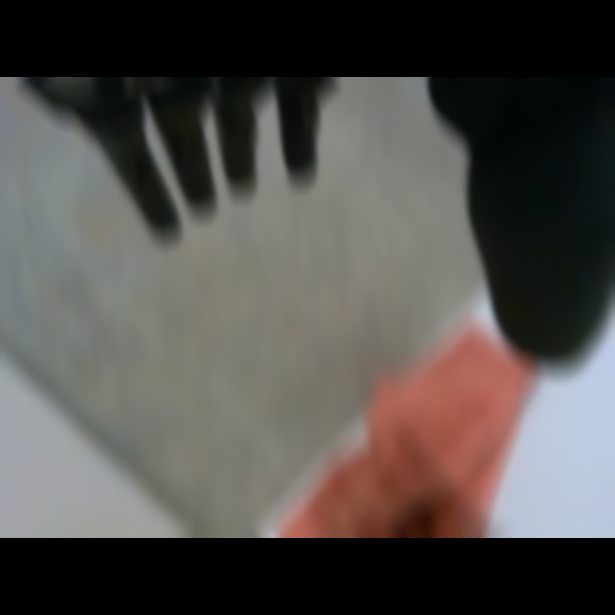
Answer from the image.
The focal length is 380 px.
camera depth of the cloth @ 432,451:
26.6 cm
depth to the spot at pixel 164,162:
47.5 cm
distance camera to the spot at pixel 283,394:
49.3 cm
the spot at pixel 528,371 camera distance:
30.1 cm
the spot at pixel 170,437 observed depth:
46.8 cm
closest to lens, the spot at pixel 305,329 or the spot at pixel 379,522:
The spot at pixel 379,522
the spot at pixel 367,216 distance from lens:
52.2 cm
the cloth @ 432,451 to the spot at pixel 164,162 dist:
44.6 cm
